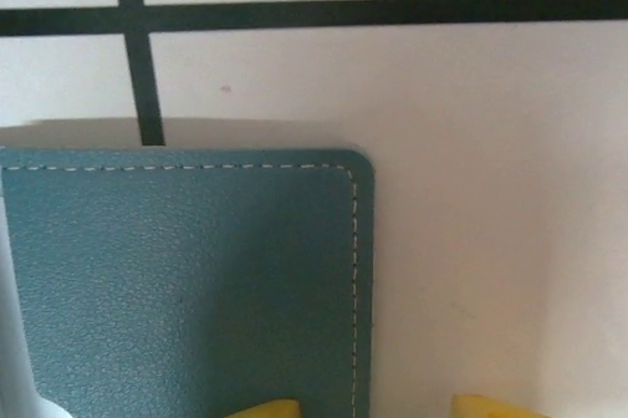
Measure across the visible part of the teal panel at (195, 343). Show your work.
Actual size: about 6.2 cm
Edges: (26, 343), (371, 343)
Apparent size = 371 - 26 = 345 px
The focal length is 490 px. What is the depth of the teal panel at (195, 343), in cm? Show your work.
Depth = focal length * actual size / apparent size = 490 * 6.2 / 345 = 8.8 cm
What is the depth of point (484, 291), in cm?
9.1
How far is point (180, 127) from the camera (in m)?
0.080
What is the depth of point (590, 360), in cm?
9.7
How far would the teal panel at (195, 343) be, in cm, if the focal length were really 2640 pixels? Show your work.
Depth = focal length * actual size / apparent size = 2640 * 6.2 / 345 = 47.4 cm
